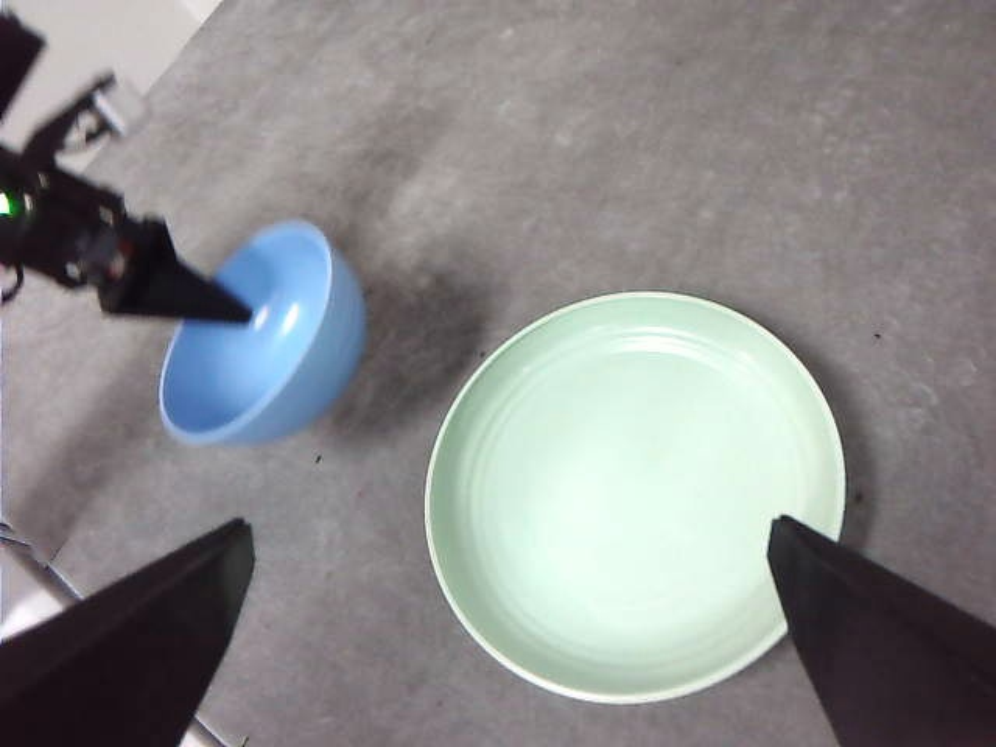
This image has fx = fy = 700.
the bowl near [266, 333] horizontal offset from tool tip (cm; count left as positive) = 16
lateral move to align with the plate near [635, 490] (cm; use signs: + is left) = -6
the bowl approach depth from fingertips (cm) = 32
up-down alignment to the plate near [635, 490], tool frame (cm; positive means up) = -11
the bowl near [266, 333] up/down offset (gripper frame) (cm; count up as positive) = -7
